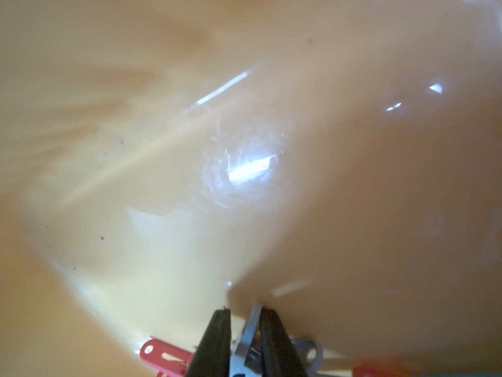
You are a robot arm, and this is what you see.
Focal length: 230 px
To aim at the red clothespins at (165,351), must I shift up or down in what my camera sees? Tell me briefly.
Direction: down.
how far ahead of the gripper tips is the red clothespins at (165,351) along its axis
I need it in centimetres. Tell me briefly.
1.6 cm ahead.
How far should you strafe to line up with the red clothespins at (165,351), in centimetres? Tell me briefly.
Estimate: 4.6 cm to the left.
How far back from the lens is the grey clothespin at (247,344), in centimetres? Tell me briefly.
Close to 9.2 cm.
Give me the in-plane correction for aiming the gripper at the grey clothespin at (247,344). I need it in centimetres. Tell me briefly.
Move the gripper 0.1 cm to the right and 0.3 cm down.
